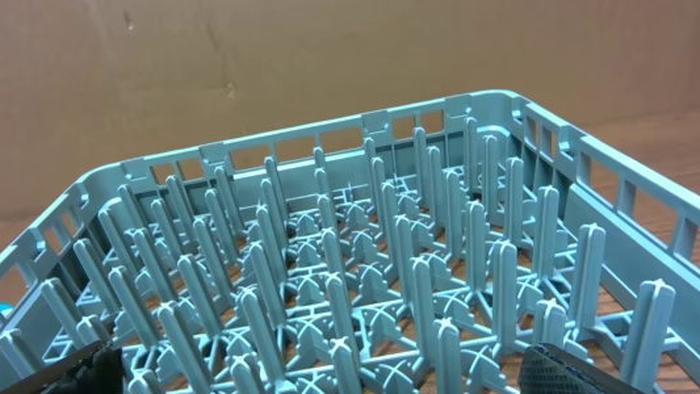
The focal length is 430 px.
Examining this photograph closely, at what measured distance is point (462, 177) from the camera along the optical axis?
0.502 meters

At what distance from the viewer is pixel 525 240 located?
0.386 m

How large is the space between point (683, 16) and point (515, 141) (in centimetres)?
29.6

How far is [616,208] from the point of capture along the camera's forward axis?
31.6cm

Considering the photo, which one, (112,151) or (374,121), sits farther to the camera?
(112,151)

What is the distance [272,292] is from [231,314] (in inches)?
3.04

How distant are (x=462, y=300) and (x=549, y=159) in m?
0.160

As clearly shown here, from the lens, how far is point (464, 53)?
0.561m

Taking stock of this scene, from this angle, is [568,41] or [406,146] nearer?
[406,146]

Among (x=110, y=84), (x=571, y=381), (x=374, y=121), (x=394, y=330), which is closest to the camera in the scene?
(x=571, y=381)

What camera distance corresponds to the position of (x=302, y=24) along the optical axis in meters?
0.534

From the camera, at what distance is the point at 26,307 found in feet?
1.059

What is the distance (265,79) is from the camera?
1.847 ft

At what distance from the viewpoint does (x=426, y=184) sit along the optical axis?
1.583 ft

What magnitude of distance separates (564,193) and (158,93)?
1.643ft

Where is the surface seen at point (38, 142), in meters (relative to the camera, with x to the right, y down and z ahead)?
(-0.453, -0.080, 0.587)

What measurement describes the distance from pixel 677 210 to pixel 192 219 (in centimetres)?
43.2

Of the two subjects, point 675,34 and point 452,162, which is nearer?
point 452,162

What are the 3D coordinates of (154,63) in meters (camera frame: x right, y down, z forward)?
(-0.257, -0.175, 0.545)

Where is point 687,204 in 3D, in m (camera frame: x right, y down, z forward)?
(0.190, 0.004, 0.252)

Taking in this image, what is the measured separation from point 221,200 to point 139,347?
0.203 m

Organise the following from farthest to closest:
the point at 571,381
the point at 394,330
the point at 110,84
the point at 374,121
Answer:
the point at 110,84
the point at 374,121
the point at 394,330
the point at 571,381

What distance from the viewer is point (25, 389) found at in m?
0.064
